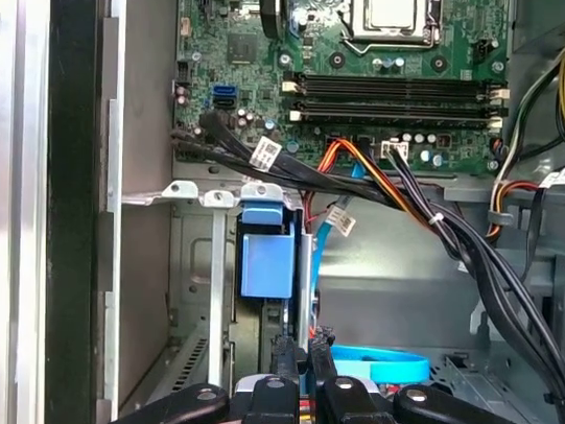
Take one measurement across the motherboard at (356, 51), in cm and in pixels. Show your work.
Actual size ≈ 24.5 cm
Opposite edges: (178, 46), (506, 56)
Apparent size = sqrt((506 - 178)^2 + (56 - 46)^2) = 328 px
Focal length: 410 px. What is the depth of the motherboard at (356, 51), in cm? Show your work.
Depth = focal length * actual size / apparent size = 410 * 24.5 / 328 = 30.6 cm
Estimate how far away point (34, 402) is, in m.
0.345
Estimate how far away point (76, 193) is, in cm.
15.7
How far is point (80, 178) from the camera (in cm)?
15.7
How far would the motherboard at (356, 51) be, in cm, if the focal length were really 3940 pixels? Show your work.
Depth = focal length * actual size / apparent size = 3940 * 24.5 / 328 = 294.3 cm
